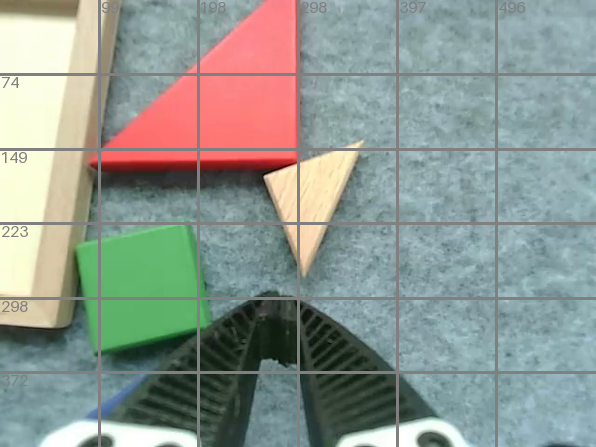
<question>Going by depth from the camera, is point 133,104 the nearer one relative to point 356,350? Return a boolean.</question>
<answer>False</answer>
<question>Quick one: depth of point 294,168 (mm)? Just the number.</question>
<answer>132</answer>
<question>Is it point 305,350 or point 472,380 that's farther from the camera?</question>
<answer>point 472,380</answer>
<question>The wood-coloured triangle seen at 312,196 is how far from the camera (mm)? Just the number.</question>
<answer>131</answer>
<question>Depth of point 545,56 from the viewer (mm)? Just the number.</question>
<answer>151</answer>
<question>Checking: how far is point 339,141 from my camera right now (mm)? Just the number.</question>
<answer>145</answer>
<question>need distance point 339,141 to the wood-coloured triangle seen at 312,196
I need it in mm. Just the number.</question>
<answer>26</answer>
